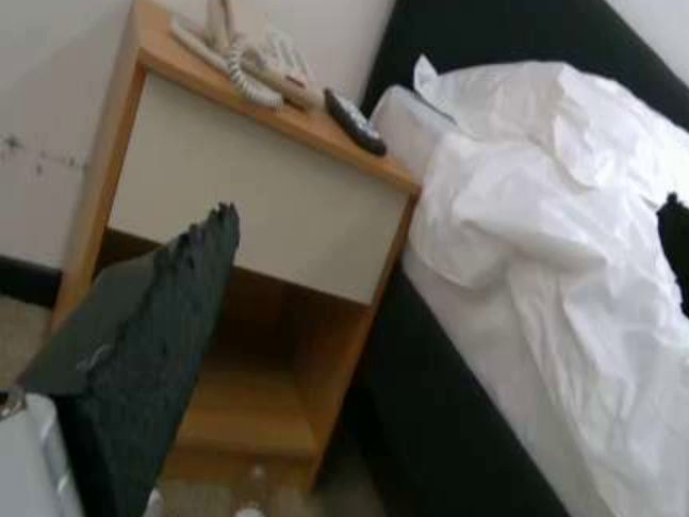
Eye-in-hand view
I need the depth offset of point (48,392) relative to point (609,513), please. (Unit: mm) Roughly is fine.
-342mm

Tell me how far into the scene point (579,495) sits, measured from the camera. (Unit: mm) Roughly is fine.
461mm

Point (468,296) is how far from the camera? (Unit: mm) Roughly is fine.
641mm

